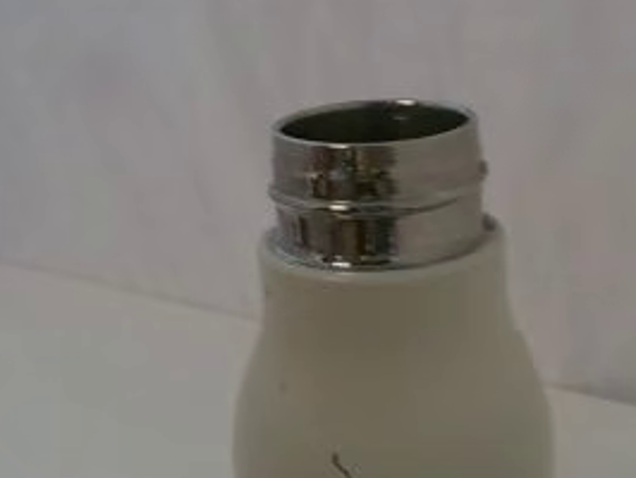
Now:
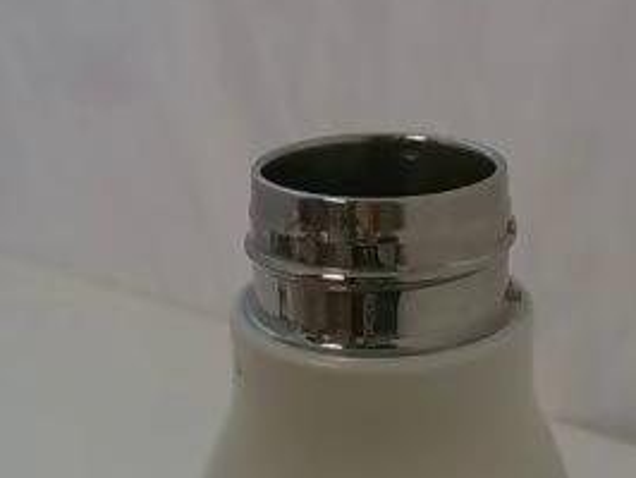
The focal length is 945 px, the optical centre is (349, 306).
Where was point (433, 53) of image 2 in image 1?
[418, 51]
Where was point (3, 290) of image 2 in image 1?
[30, 302]
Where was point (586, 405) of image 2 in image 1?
[581, 371]
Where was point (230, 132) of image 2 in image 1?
[235, 138]
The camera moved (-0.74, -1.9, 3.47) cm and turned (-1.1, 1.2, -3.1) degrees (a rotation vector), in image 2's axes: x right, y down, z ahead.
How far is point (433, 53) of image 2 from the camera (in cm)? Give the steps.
Match in image 1: (418, 51)
Lens distortion: small
With the camera's turn undone = (418, 51) rotated by (1.1, -1.2, 3.1) degrees = (413, 35)
Parallax in x = 413 - 433 = -20 px
Pixels from centre = 413 - 349 = 64 px
Depth = (focal length * move right - pixels from centre * move ahead) / parallax = (945 * (-0.74) - 64 * 3.47) / (-20) = (-699.3 - 222.08) / (-20) = -921.38 / (-20) = 46.1 cm
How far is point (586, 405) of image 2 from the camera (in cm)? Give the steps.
Match in image 1: (581, 371)
Lens distortion: small
With the camera's turn undone = (581, 371) rotated by (1.1, -1.2, 3.1) degrees = (557, 364)
Parallax in y = 364 - 405 = -41 px
Pixels from centre = 364 - 306 = 58 px
Depth = (focal length * move down - pixels from centre * move ahead) / parallax = (945 * (-1.9) - 58 * 3.47) / (-41) = (-1795.5 - 201.26) / (-41) = -1996.76 / (-41) = 48.7 cm
